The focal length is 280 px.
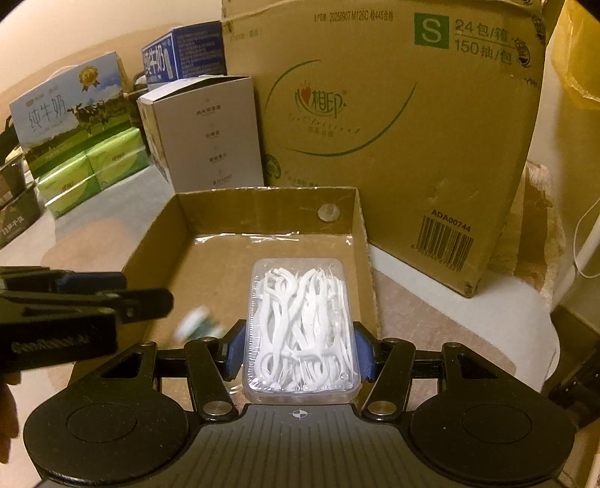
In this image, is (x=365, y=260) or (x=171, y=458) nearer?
(x=171, y=458)

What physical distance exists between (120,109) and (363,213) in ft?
1.898

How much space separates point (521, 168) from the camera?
0.505 feet

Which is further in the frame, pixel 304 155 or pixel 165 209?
pixel 304 155

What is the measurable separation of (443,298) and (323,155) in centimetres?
20.1

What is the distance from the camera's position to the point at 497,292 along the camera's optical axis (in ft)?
0.829

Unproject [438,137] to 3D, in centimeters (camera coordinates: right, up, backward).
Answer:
(11.3, 9.9, -19.2)

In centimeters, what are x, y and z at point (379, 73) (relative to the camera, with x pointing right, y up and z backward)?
(6.9, 15.9, -19.4)

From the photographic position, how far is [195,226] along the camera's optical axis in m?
0.335

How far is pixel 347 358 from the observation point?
0.370 feet

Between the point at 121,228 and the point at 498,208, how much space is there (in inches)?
19.16

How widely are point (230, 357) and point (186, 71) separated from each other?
1.443 feet

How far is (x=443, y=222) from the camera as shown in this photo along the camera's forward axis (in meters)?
0.233

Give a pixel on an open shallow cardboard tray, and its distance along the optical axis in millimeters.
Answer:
(263, 210), 316 millimeters

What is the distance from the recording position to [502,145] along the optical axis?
153mm

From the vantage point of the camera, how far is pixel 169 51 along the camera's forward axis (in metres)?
0.323

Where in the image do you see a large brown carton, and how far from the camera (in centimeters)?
(394, 113), 20.8 centimeters

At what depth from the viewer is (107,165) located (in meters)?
0.475

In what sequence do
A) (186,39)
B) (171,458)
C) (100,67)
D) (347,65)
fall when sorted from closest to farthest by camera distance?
1. (171,458)
2. (347,65)
3. (186,39)
4. (100,67)

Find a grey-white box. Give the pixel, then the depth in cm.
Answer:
(210, 131), 31.2 cm
